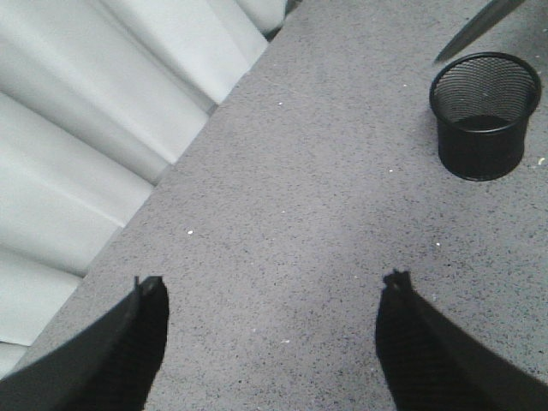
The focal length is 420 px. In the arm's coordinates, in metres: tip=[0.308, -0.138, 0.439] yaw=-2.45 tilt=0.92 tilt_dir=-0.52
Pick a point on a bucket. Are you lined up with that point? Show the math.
Bucket: pixel (485, 116)
Spot straight below the gripper: (412, 382)
Gap right in the image: about 0.109 m
Gap up in the image: about 0.260 m
Image right, in the arm's axes = (cos(yaw), sin(yaw)) = (cos(-2.45), sin(-2.45)) = (-0.770, -0.638)
Image up, in the arm's axes = (-sin(yaw), cos(yaw)) = (0.638, -0.770)
Move = gap right * image right + gap up * image up = 0.109 * (-0.770, -0.638) + 0.260 * (0.638, -0.770) = (0.082, -0.270) m
New position = tip + move = (0.308, -0.138) + (0.082, -0.270) = (0.390, -0.408) m
Length of the move = sqrt(0.082^2 + (-0.270)^2) = 0.282 m
Lined up (within 0.02 m)? 0.282 >= 0.02, so no
